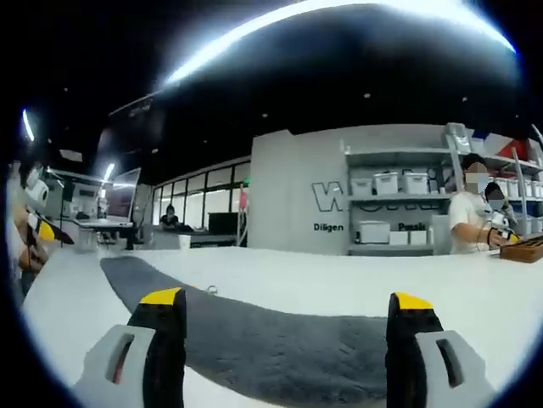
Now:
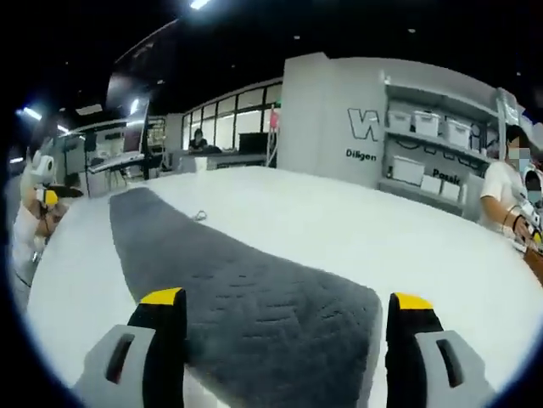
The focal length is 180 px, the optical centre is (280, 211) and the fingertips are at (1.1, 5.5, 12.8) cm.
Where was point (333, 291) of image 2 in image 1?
[355, 325]
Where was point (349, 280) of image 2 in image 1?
[365, 317]
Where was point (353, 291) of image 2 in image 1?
[370, 323]
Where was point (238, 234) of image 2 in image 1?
[256, 301]
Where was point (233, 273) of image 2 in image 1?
[264, 328]
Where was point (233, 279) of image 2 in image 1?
[263, 331]
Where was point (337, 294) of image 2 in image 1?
[359, 327]
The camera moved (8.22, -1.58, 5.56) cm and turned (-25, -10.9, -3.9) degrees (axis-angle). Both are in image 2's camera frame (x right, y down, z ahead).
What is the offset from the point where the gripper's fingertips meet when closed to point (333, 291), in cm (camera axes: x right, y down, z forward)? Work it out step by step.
In image 1: (355, 325)
Lens distortion: too large to triangulate
Depth ~ 17.7 cm
Right of the camera ~ 5.7 cm
Down from the camera ~ 8.6 cm
From the fingertips = (right, down, depth) - fingertips = (5.7, 8.6, 17.7) - (1.1, 5.5, 12.8) = (4.6, 3.1, 4.9) cm
Between the fingers? no
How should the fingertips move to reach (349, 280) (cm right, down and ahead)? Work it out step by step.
In image 1: (365, 317)
Lens distortion: too large to triangulate
Depth ~ 19.2 cm
Right of the camera ~ 8.1 cm
Down from the camera ~ 8.2 cm
From the fingertips = (right, down, depth) - fingertips = (8.1, 8.2, 19.2) - (1.1, 5.5, 12.8) = (7.0, 2.7, 6.4) cm
Between the fingers? no
